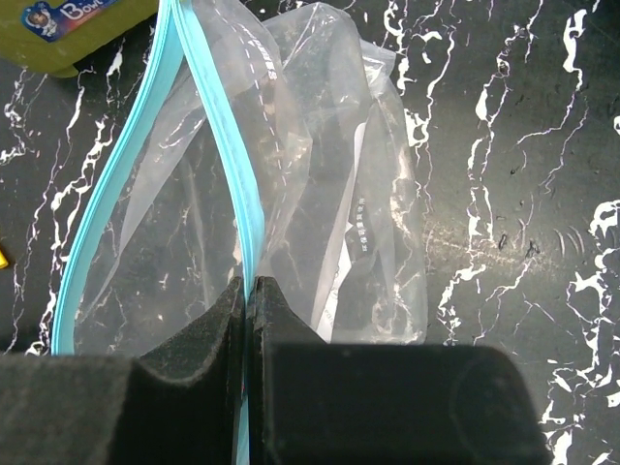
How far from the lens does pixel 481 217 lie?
13.80 inches

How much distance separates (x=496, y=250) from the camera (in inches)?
13.59

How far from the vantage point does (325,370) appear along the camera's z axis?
3.3cm

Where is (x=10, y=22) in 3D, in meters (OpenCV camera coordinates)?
(-0.259, -0.182, 0.339)

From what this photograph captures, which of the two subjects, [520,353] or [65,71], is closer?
[520,353]

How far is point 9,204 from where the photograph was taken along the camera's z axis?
44.3 cm

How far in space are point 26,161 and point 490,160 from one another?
0.47 metres

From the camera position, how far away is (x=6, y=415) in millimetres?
29

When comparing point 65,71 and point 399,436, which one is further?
point 65,71

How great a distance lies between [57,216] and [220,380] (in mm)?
434

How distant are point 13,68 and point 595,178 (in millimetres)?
602

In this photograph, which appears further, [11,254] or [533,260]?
[11,254]

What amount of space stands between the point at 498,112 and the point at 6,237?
1.675ft

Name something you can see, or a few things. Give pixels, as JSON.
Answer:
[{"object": "zipper", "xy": [244, 184]}]

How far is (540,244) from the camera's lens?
34.0cm

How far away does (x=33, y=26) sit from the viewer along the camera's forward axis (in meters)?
0.35

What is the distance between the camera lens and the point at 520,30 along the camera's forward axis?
1.192 feet

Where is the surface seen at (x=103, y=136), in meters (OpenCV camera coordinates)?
(-0.221, -0.103, 0.430)
